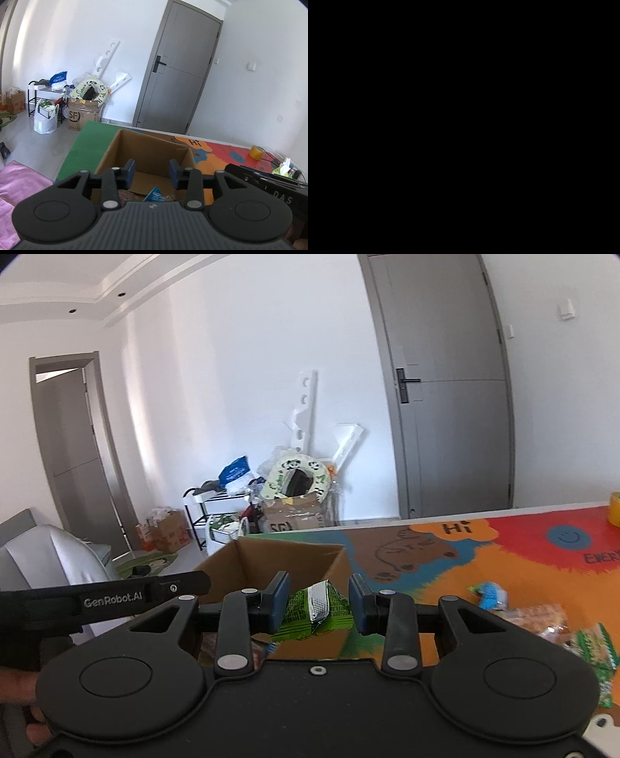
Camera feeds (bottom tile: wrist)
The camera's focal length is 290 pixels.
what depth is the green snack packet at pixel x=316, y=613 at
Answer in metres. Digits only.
0.124
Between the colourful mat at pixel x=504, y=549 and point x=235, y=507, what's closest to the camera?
colourful mat at pixel x=504, y=549
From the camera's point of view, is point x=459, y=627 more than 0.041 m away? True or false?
True
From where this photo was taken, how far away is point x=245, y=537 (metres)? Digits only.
0.358
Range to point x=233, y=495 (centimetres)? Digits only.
205.4
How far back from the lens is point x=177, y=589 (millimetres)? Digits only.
155
